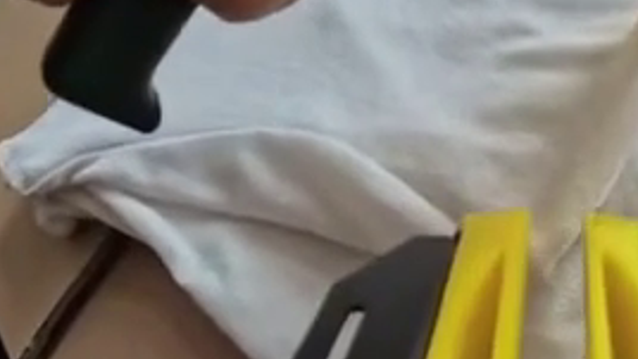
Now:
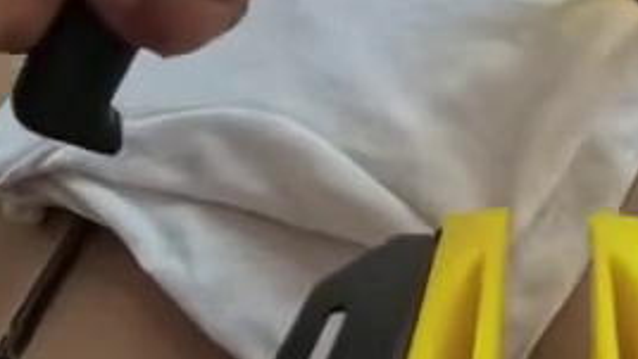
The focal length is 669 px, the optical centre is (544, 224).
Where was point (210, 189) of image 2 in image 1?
[250, 206]
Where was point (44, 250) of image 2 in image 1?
[74, 262]
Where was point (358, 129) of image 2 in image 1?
[407, 151]
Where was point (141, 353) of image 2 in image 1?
out of view
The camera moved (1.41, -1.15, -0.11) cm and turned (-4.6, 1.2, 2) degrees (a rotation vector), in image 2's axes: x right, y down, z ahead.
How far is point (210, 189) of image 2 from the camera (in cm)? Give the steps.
Same point in image 1: (250, 206)
Lens distortion: too large to triangulate
Estimated depth ≈ 31.7 cm
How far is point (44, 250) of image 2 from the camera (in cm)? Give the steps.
Same point in image 1: (74, 262)
Lens distortion: too large to triangulate
Estimated depth ≈ 36.2 cm
